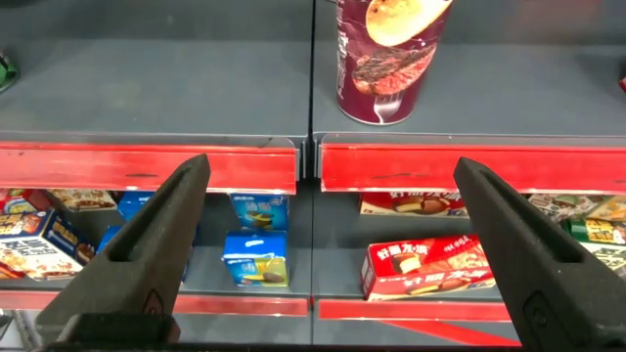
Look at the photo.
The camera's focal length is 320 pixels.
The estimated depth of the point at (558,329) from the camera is 71 millimetres.
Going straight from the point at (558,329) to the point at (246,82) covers 264 millimetres.
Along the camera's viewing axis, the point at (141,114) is 259 millimetres out.
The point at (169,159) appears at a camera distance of 244 millimetres.
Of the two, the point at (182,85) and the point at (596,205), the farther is the point at (596,205).
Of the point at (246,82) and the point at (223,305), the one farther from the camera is the point at (223,305).
